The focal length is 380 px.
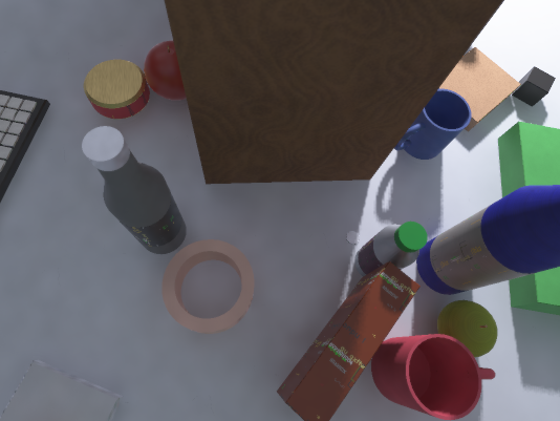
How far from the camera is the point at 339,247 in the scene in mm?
513

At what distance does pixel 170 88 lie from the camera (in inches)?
20.35

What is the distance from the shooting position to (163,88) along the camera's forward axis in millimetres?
518

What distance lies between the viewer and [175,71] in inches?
19.87

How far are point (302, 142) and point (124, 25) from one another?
0.398 meters

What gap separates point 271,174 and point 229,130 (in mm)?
125

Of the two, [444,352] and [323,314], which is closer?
[444,352]

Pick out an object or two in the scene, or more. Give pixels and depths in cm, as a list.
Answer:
- mug (430, 375): 46.5 cm
- block (534, 86): 59.5 cm
- box (347, 344): 37.3 cm

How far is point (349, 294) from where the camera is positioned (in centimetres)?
48.8

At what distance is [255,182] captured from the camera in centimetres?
53.2

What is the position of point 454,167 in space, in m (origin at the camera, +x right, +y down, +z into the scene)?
(0.263, -0.065, 0.572)

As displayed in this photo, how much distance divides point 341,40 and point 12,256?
46.1 cm

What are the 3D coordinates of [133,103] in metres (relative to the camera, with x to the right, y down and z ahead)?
(-0.206, -0.151, 0.528)

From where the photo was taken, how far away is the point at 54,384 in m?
0.416

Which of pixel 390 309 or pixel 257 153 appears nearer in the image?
pixel 390 309

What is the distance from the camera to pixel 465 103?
51.5 cm

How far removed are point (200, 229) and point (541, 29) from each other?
71.1 centimetres
